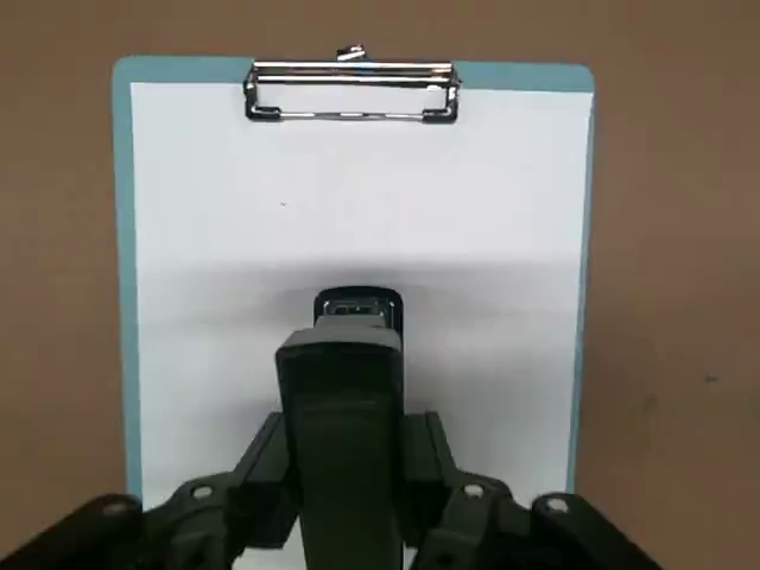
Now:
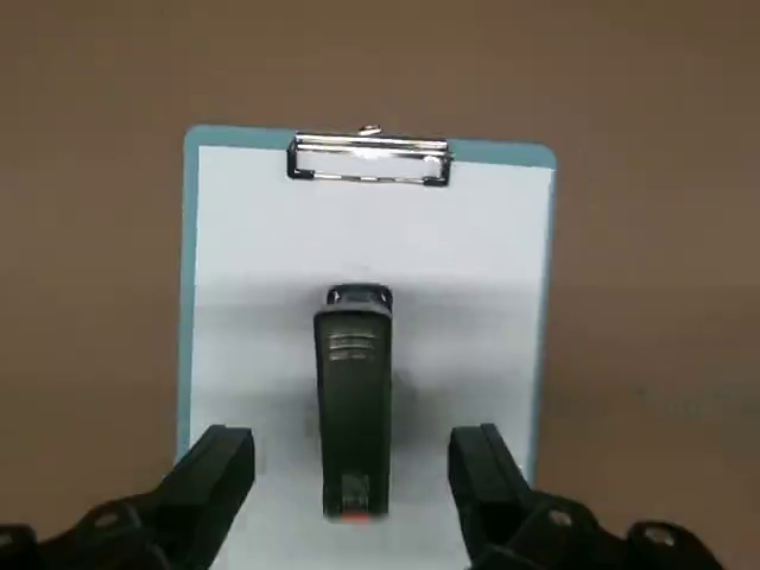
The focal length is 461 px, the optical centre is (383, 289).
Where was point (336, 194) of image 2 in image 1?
[311, 141]
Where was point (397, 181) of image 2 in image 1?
[388, 117]
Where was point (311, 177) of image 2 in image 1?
[277, 117]
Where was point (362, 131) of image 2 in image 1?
[342, 54]
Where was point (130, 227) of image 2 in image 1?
[49, 193]
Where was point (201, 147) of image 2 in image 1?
[133, 85]
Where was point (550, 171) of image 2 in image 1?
[590, 97]
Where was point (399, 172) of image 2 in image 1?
[391, 106]
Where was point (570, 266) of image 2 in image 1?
[619, 223]
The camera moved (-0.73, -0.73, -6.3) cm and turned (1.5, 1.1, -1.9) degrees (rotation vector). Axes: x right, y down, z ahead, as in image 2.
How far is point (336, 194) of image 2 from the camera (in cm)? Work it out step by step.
In image 1: (311, 141)
Lens distortion: small
Corrected for the turn = (311, 141) rotated by (-1.5, -1.1, 1.9) degrees = (307, 151)
Shift in y = 151 − 194 = -43 px
Pixels from centre = 151 − 289 = -138 px
Depth = (focal length × move down − pixels from centre × move ahead) / shift = (461 × (-0.73) − (-138) × (-6.3)) / (-43) = (-336.53 − 869.4) / (-43) = -1205.93 / (-43) = 28.0 cm
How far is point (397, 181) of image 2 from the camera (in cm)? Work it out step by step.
In image 1: (388, 117)
Lens distortion: small
Corrected for the turn = (388, 117) rotated by (-1.5, -1.1, 1.9) degrees = (385, 131)
Shift in y = 131 − 181 = -50 px
Pixels from centre = 131 − 289 = -158 px
Depth = (focal length × move down − pixels from centre × move ahead) / shift = (461 × (-0.73) − (-158) × (-6.3)) / (-50) = (-336.53 − 995.4) / (-50) = -1331.93 / (-50) = 26.6 cm
